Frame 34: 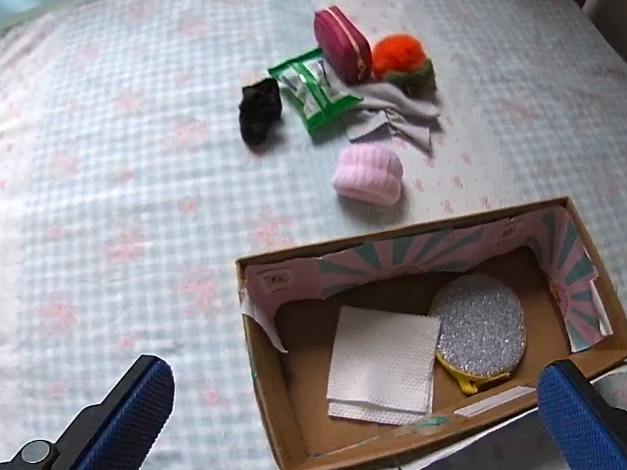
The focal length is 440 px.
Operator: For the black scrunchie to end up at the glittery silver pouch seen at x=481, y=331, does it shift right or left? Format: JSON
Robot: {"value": "right"}
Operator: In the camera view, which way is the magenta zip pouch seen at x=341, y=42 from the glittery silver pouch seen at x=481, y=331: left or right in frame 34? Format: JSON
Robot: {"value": "left"}
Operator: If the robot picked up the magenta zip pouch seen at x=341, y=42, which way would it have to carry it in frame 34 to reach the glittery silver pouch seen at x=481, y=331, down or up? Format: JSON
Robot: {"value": "down"}
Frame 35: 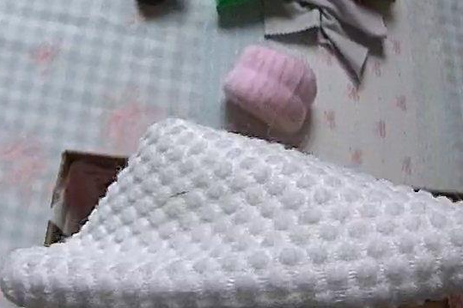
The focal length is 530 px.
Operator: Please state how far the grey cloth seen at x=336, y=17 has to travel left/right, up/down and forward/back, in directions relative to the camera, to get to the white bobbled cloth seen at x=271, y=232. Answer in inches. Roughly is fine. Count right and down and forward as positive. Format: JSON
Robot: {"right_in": -4, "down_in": 4, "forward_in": -16}
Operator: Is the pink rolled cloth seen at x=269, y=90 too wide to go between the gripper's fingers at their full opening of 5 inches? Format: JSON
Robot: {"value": false}
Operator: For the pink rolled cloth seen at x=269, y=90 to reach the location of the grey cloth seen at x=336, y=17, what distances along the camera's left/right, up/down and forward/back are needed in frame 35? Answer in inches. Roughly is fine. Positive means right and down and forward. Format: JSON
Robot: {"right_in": 3, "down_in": -3, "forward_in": 3}
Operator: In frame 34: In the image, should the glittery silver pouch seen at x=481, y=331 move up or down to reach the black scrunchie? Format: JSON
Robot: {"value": "up"}
